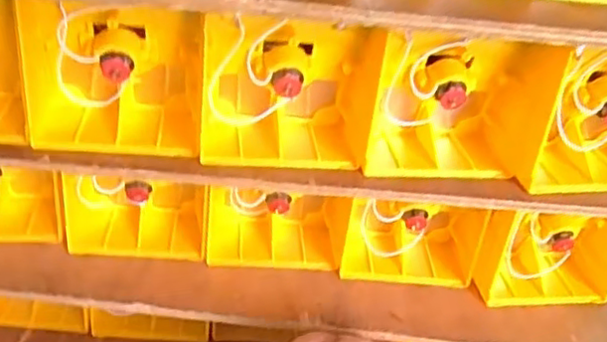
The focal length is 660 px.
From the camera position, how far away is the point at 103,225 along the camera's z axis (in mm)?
413

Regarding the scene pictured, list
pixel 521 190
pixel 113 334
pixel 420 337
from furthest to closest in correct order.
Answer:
pixel 113 334, pixel 420 337, pixel 521 190

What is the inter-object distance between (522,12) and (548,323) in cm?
19.8

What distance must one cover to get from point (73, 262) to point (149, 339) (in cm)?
10.2

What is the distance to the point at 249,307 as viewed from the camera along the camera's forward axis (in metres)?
0.379

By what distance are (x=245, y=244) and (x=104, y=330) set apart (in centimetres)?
13.3

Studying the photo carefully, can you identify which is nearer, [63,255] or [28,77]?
[28,77]

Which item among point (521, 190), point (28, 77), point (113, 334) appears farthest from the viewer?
point (113, 334)

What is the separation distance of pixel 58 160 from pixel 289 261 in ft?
0.522

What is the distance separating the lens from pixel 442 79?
0.324 m

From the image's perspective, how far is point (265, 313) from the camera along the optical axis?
1.228 feet

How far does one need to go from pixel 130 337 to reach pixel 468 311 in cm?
23.5

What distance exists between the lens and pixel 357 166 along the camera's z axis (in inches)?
13.25

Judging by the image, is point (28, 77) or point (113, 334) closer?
point (28, 77)

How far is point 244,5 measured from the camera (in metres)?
0.245

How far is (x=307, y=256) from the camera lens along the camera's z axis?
1.370 feet

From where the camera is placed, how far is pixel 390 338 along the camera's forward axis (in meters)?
0.371

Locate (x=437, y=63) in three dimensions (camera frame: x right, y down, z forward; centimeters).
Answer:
(6.6, -5.3, 32.6)

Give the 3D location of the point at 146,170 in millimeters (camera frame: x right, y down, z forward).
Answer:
(-76, 0, 320)

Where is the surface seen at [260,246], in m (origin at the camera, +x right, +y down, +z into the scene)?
(-0.027, 0.047, 0.418)

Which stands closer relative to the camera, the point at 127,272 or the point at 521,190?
the point at 521,190

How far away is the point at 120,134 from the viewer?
33.4cm

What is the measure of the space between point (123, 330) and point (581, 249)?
1.037ft
